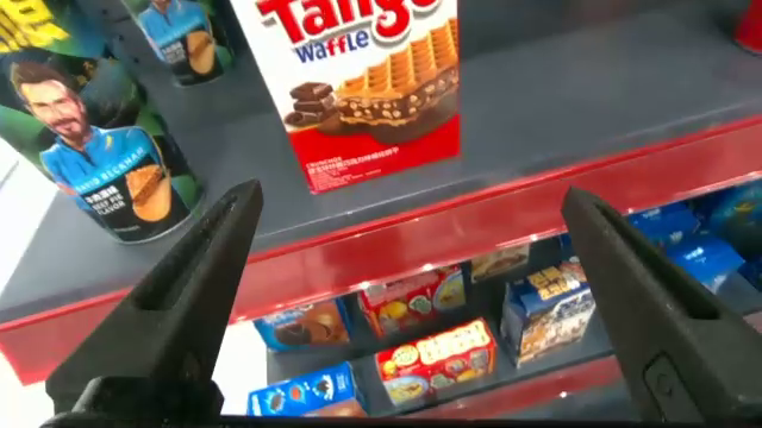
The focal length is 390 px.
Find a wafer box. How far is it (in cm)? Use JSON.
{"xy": [375, 89], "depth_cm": 19.8}
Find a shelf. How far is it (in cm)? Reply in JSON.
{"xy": [572, 95], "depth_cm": 26.1}
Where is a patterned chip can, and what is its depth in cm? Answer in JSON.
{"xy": [101, 177], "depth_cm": 20.9}
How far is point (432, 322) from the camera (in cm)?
58.7
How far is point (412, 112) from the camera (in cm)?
21.2
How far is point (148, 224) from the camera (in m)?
0.236
